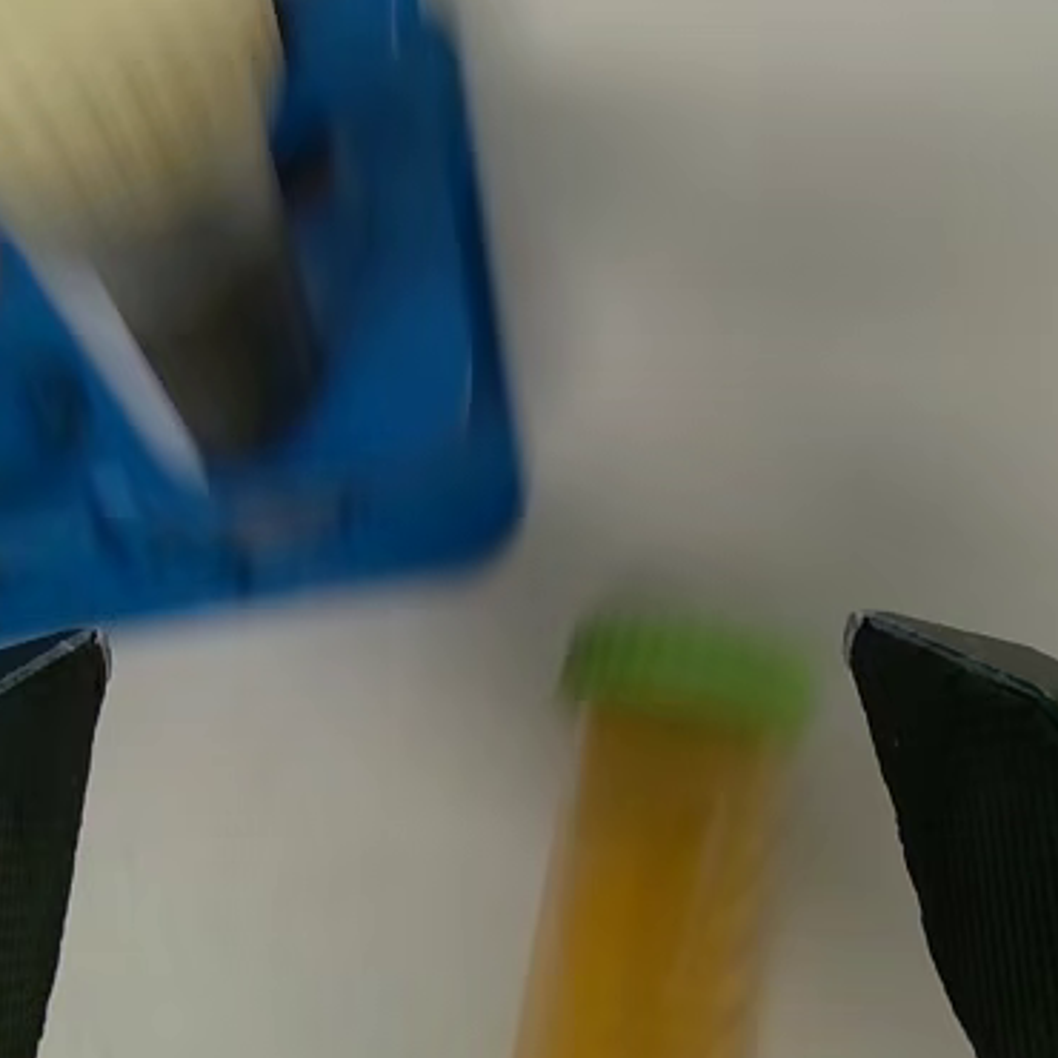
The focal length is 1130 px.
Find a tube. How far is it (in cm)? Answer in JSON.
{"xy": [650, 962], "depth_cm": 15.9}
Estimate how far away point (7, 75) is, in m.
0.091
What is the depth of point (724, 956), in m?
0.156
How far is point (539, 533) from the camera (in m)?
0.191
